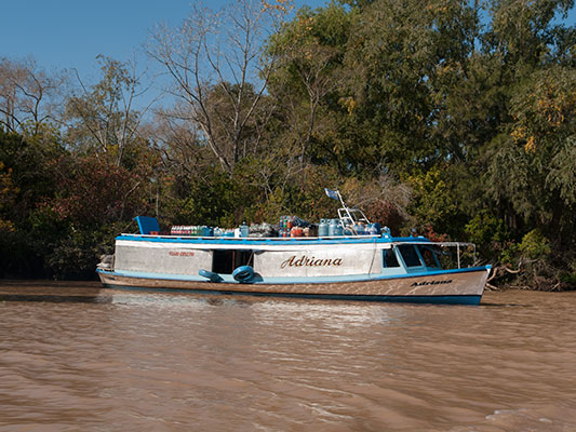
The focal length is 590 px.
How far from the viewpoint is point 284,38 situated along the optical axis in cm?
3288

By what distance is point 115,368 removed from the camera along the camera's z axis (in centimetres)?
707

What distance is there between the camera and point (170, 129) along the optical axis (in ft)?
111

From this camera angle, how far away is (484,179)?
26.0 meters

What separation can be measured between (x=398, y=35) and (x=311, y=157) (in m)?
7.87

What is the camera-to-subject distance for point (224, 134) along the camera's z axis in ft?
116

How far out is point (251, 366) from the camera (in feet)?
24.2

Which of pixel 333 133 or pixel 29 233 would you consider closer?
pixel 29 233

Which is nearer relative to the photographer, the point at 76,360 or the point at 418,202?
the point at 76,360

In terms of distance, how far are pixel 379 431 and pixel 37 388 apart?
3.50 m

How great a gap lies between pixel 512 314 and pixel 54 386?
38.2 ft

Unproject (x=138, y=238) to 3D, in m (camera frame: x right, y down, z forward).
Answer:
(-5.19, 0.77, 20.75)

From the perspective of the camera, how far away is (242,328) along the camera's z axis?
1088 cm

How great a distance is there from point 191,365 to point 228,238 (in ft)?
39.5

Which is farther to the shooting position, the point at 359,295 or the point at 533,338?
the point at 359,295

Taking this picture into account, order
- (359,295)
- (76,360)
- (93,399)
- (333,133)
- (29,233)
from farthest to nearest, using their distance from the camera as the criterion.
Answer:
(333,133)
(29,233)
(359,295)
(76,360)
(93,399)

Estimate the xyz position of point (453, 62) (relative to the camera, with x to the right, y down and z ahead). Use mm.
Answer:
(7699, -7170, 27496)

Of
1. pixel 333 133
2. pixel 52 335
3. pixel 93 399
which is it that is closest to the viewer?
pixel 93 399

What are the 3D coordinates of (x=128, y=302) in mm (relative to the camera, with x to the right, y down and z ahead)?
(-4187, 2278, 15614)

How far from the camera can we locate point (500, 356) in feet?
27.9

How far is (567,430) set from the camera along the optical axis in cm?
500

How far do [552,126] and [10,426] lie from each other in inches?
912

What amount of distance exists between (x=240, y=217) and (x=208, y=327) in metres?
17.7
